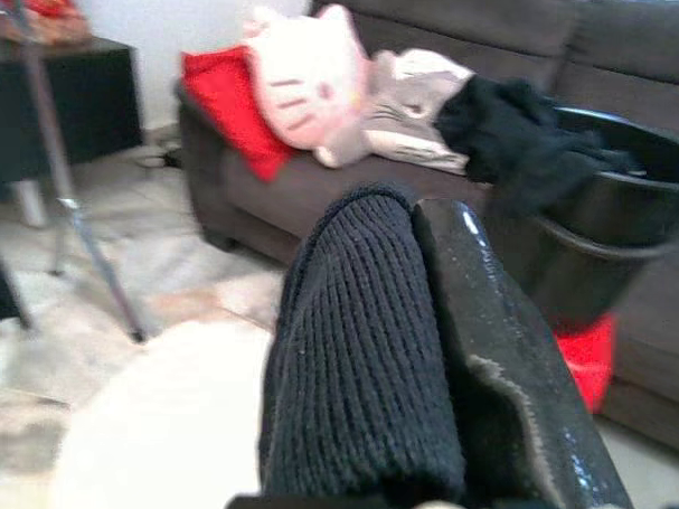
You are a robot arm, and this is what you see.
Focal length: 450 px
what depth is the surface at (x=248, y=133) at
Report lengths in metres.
1.097 m

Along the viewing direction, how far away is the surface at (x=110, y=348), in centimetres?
110.3 cm

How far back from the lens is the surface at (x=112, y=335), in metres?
1.137 m

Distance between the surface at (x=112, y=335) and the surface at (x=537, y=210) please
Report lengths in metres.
1.029 m

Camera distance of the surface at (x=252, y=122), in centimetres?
109.4 cm

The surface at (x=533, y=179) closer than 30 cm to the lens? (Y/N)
N

